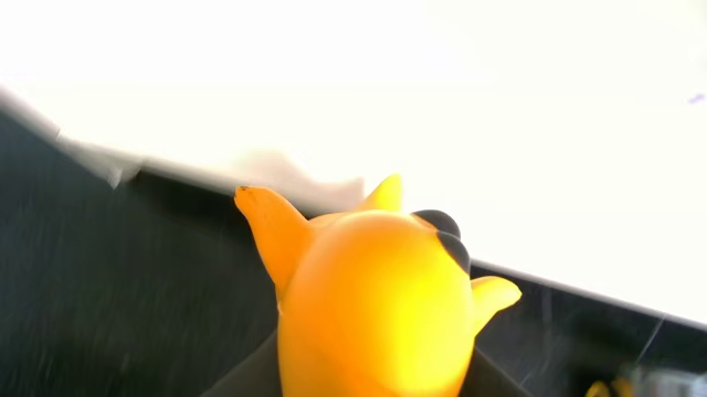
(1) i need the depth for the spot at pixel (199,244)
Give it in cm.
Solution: approx. 29.9 cm
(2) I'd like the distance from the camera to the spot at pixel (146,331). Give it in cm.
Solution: approx. 27.0 cm
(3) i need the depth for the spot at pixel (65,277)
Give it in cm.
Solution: approx. 28.3 cm
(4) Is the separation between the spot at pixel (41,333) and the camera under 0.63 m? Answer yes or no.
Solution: yes
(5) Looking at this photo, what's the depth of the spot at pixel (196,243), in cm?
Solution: approx. 29.9 cm
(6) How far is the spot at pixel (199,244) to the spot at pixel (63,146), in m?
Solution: approx. 0.170 m
